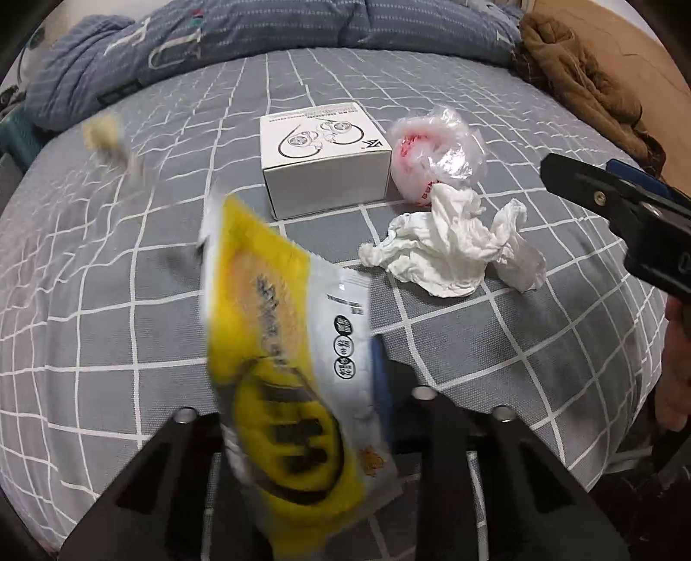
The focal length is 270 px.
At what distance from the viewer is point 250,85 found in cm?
29.9

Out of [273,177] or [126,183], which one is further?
[126,183]

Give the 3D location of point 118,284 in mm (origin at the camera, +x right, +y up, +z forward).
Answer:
(-136, -1, 119)

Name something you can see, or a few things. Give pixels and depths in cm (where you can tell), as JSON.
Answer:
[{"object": "grey checked bed sheet", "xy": [130, 281], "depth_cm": 12.1}, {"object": "small blurred yellowish scrap", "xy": [104, 134]}, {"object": "crumpled clear plastic bag", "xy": [432, 151]}, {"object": "white cardboard box", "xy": [324, 160], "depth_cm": 12.5}, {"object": "crumpled white tissue", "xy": [449, 250], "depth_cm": 11.4}]

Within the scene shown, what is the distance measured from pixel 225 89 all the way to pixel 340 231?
0.354m

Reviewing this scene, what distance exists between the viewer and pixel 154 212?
0.150 metres

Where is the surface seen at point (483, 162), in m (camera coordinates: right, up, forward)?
(0.078, 0.067, 0.122)

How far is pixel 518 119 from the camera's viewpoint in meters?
0.276

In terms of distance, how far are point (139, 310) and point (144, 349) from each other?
0.078 ft

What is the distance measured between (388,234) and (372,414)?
0.322 ft

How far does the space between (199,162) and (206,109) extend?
0.148 m

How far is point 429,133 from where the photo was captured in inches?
5.12

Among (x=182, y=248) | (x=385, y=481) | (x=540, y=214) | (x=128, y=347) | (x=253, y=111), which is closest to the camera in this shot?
(x=385, y=481)

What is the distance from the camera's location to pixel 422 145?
129 millimetres

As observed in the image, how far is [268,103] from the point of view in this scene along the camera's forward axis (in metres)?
0.246

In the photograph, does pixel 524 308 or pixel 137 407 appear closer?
pixel 137 407

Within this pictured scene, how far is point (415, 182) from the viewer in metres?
0.133

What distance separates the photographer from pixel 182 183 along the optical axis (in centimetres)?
16.6
